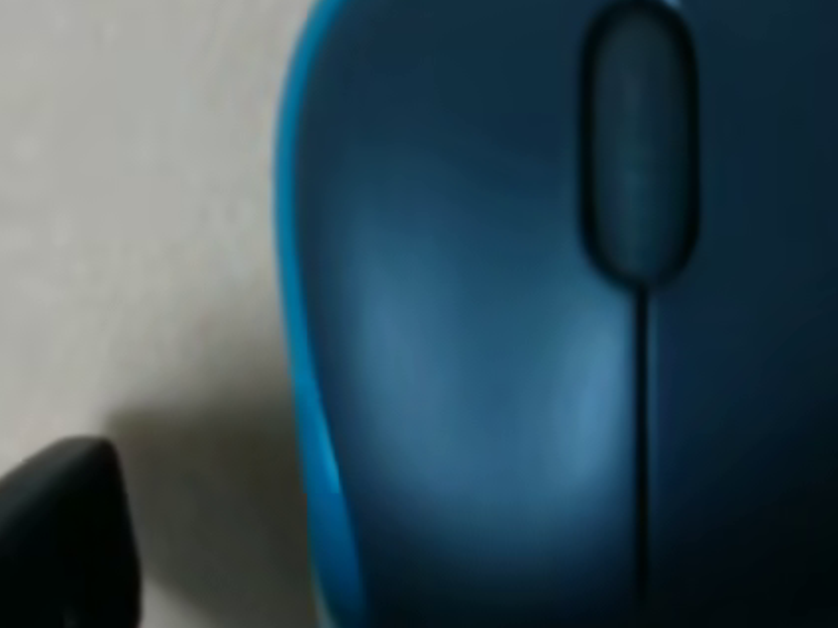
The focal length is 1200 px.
Q: L/R offset to the mouse at x=636, y=163 from the tips (mm)? Format: JSON Positive means left.
A: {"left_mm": -2}
